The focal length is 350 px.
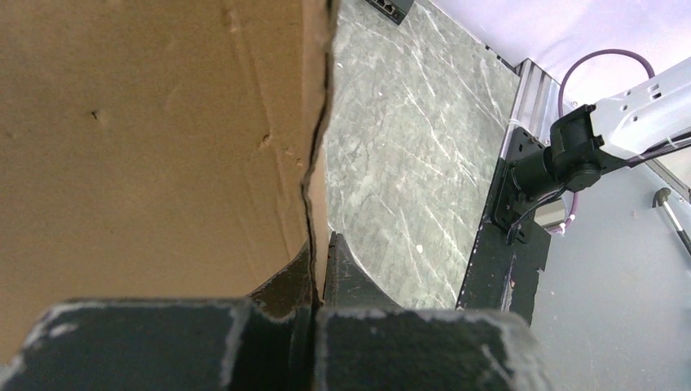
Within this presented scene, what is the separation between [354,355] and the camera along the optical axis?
0.031 m

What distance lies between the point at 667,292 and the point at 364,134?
24.72 inches

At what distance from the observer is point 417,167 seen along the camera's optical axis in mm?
474

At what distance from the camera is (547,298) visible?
49.1cm

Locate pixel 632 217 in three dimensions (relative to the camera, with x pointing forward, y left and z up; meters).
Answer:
(0.653, -0.541, -0.036)

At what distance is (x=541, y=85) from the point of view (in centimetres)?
67.1

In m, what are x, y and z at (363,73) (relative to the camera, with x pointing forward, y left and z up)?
(0.489, -0.027, 0.173)

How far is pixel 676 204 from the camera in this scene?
74.1 cm

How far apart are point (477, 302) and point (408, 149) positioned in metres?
0.216

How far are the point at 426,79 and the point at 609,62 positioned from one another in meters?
0.371

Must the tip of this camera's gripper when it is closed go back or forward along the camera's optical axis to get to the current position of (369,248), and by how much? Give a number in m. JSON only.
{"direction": "forward", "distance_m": 0.253}

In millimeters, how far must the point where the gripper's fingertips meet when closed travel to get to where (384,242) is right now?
272

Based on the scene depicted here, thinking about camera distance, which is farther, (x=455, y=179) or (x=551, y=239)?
(x=551, y=239)

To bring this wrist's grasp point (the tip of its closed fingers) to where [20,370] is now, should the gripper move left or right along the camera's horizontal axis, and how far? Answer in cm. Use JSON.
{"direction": "left", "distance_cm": 2.2}

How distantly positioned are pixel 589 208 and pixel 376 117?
1.382 ft

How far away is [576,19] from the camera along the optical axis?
1.965 feet

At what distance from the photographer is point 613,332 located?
0.526 meters

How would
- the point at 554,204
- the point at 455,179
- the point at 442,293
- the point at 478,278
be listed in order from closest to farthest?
the point at 442,293 < the point at 478,278 < the point at 455,179 < the point at 554,204

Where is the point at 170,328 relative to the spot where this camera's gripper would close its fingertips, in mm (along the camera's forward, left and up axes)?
(-117, 10, 5)

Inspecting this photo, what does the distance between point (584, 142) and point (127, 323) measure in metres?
0.496

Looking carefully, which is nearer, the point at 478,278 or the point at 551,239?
the point at 478,278

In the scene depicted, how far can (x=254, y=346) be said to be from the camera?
0.126 feet

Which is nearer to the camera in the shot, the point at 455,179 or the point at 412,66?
the point at 455,179

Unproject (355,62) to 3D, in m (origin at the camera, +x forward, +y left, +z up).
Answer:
(0.489, -0.015, 0.189)

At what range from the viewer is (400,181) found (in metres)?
0.453

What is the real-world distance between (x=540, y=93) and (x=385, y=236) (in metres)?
0.474

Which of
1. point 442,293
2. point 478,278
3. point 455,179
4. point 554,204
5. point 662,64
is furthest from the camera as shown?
point 662,64
